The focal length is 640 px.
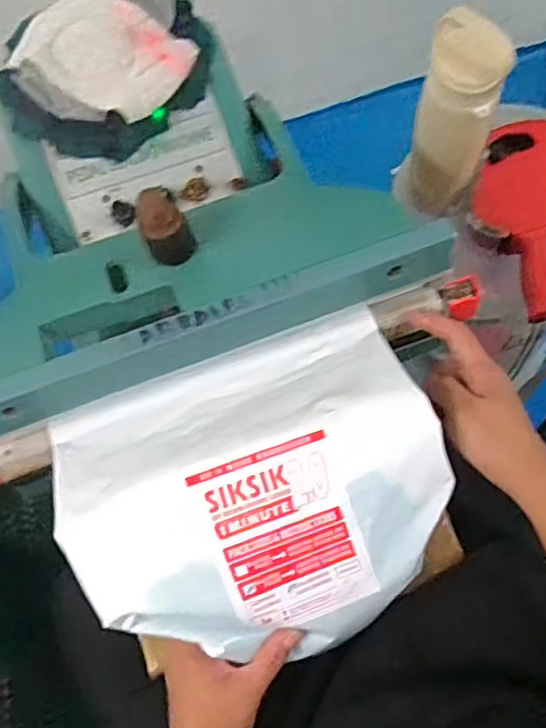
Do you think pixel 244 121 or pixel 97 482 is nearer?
pixel 97 482

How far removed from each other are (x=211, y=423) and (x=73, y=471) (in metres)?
0.097

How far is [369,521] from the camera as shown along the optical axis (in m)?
0.411

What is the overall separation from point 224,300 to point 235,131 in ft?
0.533

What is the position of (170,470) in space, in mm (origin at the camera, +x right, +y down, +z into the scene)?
(-65, 71, 420)

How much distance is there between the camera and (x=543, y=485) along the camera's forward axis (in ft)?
1.321

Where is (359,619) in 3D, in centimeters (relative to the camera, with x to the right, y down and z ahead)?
(6.2, 18.6, 43.9)

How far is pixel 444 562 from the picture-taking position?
516 millimetres

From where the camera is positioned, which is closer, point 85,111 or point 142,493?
point 142,493

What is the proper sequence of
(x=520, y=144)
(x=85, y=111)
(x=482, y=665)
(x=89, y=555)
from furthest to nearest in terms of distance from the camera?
(x=520, y=144) → (x=85, y=111) → (x=482, y=665) → (x=89, y=555)

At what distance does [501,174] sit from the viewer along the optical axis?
0.704m

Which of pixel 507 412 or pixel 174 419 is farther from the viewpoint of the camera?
pixel 174 419

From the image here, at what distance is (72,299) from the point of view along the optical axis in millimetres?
449

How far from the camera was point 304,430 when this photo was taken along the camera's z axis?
419mm

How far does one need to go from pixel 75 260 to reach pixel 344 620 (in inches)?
12.20

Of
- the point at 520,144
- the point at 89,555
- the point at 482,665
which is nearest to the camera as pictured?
the point at 89,555

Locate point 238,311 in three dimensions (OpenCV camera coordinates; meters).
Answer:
(-0.021, -0.031, 0.425)

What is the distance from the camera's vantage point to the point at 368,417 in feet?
1.369

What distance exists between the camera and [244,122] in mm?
520

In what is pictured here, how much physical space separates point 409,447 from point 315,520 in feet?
0.254

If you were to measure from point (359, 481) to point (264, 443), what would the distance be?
0.219ft

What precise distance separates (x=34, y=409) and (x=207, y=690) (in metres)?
0.225

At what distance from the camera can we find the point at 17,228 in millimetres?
488
